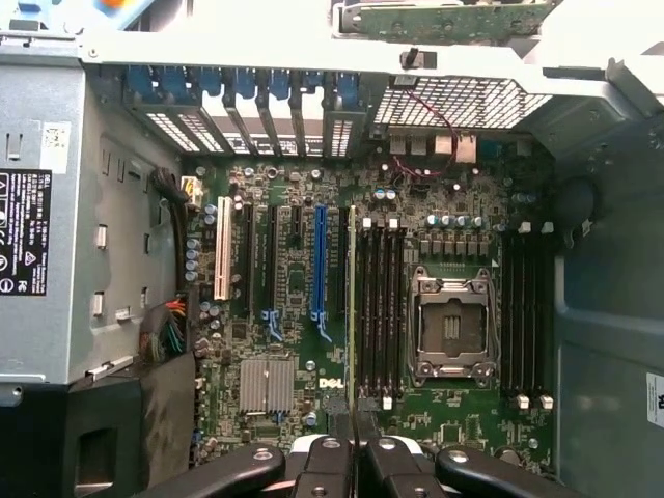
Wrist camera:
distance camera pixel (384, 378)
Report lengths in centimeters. 35 centimetres.
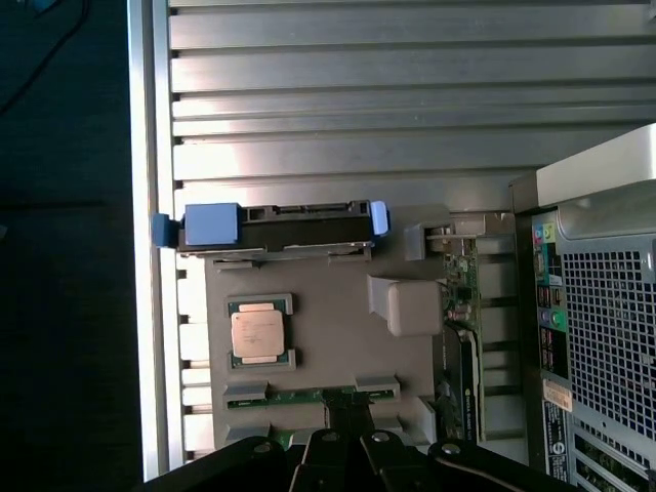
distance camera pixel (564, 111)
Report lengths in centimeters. 38 centimetres.
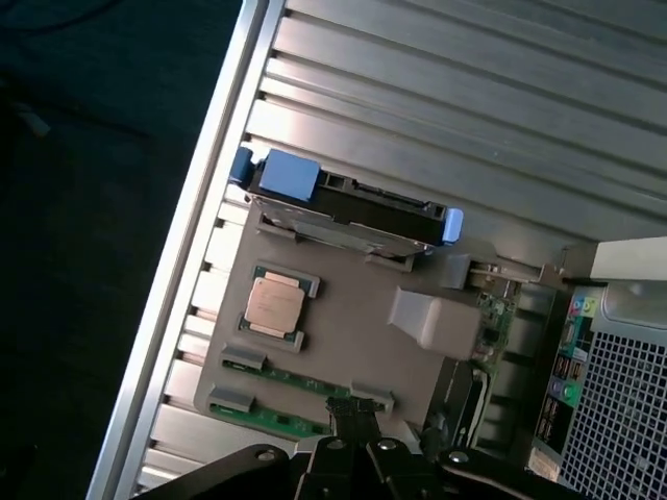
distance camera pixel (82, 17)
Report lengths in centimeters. 125 centimetres.
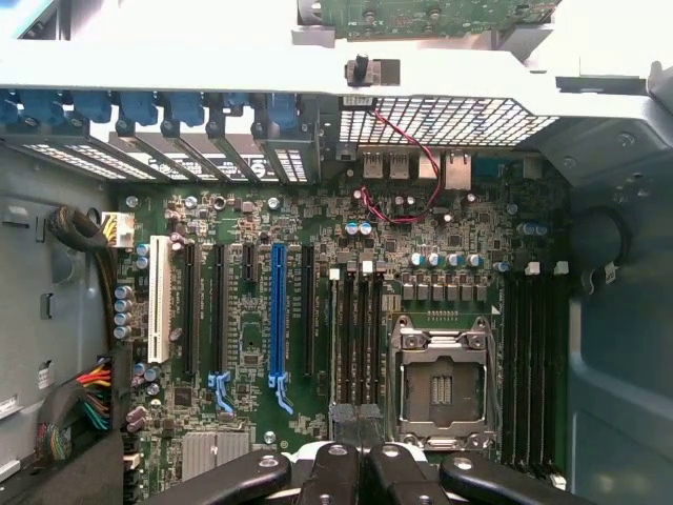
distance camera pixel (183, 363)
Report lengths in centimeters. 28 centimetres.
